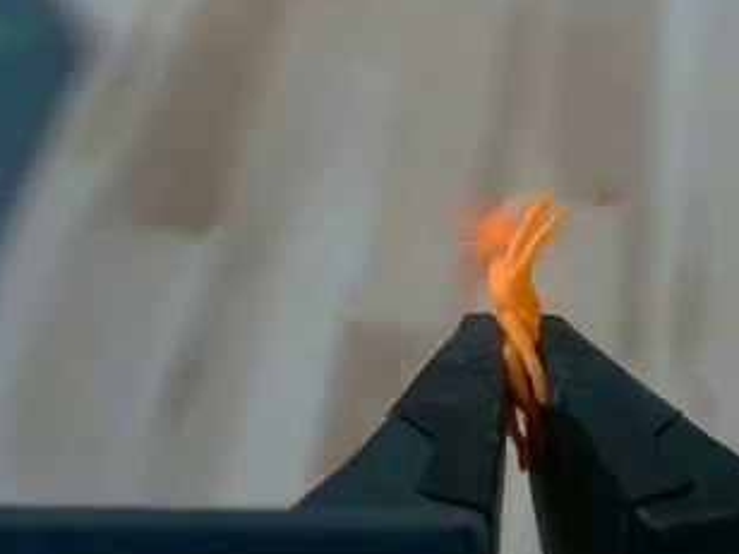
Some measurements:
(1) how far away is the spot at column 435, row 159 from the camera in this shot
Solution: About 9.8 inches
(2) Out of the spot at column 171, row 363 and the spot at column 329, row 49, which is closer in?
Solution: The spot at column 171, row 363
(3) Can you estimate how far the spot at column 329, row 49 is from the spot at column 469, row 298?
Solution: About 4.1 inches
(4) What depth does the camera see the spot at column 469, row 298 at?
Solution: About 9.0 inches
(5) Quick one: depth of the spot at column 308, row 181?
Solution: About 9.8 inches
